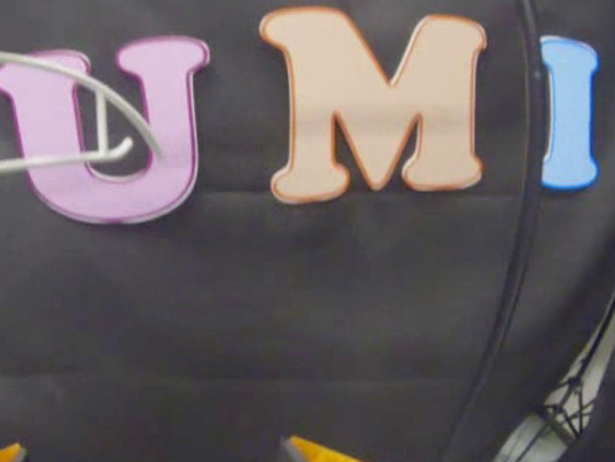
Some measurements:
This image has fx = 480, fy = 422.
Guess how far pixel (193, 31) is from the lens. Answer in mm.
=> roughly 578 millimeters
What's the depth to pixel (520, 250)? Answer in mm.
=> roughly 783 millimeters
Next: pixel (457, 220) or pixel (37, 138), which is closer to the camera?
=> pixel (37, 138)
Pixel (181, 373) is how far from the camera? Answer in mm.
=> roughly 732 millimeters
